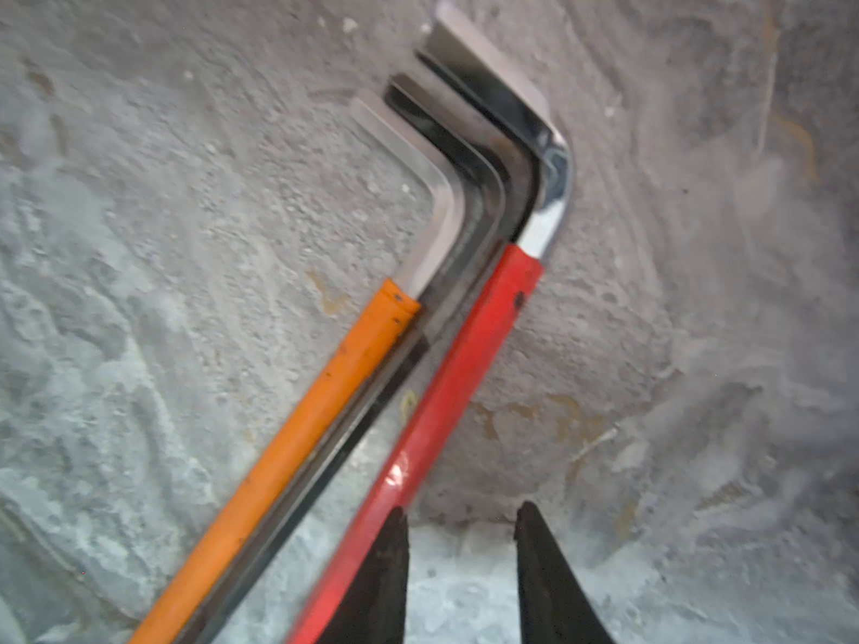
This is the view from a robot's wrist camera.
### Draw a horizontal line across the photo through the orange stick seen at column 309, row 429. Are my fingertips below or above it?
below

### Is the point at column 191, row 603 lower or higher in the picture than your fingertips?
lower

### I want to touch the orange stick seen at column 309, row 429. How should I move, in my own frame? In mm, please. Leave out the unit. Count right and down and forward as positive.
(-38, -18, +14)

